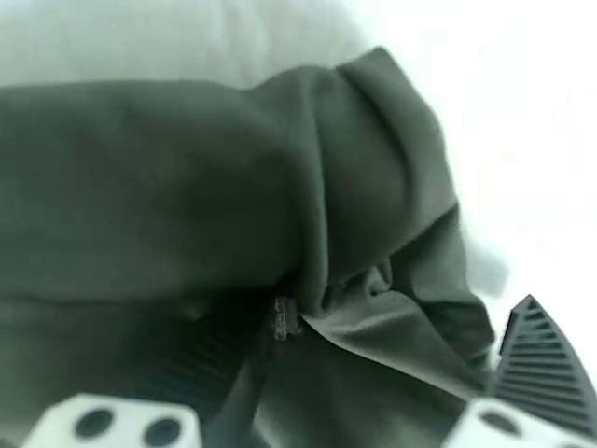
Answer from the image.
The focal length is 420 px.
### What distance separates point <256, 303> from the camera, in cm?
Estimated at 11 centimetres.

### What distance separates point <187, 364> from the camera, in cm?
Estimated at 9 centimetres.

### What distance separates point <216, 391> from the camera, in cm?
Estimated at 8 centimetres.

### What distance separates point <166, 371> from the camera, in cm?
Estimated at 9 centimetres.

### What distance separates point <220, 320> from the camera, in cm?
Estimated at 11 centimetres.

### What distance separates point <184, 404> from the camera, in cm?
Estimated at 8 centimetres.

